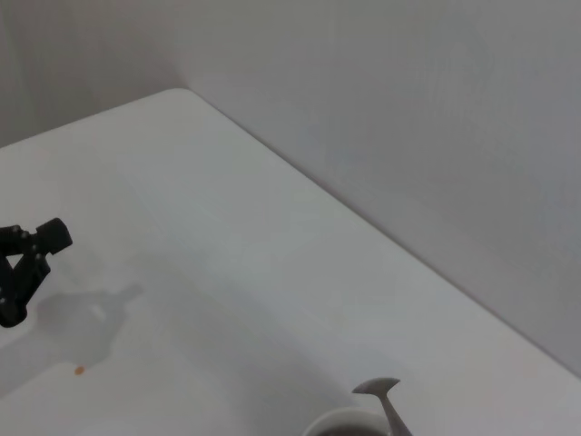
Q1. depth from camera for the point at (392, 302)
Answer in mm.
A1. Maybe 512 mm.

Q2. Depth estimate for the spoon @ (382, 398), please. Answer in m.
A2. Approximately 0.44 m.

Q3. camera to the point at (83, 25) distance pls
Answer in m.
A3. The camera is 0.89 m from the point at (83, 25).

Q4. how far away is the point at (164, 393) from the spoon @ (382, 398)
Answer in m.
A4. 0.17 m or so.

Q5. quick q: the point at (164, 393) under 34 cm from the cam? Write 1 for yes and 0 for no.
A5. 0

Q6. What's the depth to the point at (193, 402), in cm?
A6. It's about 43 cm away.

